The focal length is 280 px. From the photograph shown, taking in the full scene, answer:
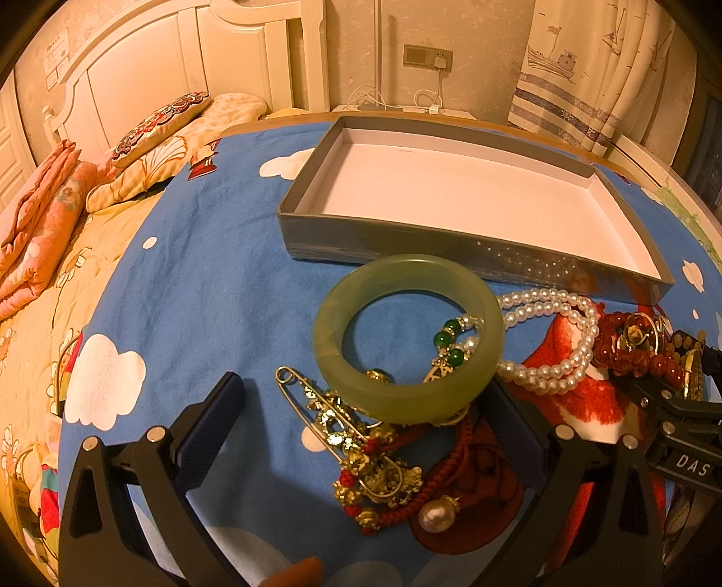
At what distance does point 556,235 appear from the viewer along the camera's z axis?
170 millimetres

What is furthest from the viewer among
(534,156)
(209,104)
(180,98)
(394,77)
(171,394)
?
(394,77)

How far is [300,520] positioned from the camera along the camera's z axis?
0.258 feet

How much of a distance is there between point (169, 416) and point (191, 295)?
0.228 ft

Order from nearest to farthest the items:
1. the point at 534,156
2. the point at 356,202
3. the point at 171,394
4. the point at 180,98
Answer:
the point at 171,394 < the point at 356,202 < the point at 534,156 < the point at 180,98

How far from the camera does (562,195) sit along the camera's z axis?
20.7 centimetres

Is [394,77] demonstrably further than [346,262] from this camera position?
Yes

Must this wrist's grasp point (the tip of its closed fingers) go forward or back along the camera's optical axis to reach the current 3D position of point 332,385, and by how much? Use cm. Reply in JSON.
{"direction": "back", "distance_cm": 3.5}

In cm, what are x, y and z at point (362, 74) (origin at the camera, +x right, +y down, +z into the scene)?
(0.8, -77.8, 74.6)

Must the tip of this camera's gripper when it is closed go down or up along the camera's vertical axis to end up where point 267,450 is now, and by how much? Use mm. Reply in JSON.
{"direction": "down", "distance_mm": 27}

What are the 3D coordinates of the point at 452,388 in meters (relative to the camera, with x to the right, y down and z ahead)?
(0.030, 0.030, 0.084)

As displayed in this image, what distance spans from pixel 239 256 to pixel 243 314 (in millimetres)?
43

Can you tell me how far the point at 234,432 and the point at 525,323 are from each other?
0.150 m

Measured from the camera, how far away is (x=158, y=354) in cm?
11.7

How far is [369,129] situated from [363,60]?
31.42 inches

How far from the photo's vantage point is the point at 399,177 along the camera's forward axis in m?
0.207

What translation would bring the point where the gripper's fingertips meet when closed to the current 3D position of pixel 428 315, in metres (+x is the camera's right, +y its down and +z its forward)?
(0.033, -0.026, 0.003)

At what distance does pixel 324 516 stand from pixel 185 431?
0.059 metres

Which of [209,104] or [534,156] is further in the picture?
[209,104]

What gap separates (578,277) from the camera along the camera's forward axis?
0.417ft

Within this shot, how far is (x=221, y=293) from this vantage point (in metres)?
0.140

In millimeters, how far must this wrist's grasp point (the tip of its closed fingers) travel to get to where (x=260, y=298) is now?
62

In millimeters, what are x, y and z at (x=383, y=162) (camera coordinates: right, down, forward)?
(21, -117, 223)

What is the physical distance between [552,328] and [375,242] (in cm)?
10.8

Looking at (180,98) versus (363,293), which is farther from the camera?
(180,98)

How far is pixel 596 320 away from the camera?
112 mm

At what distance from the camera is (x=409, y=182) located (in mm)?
203
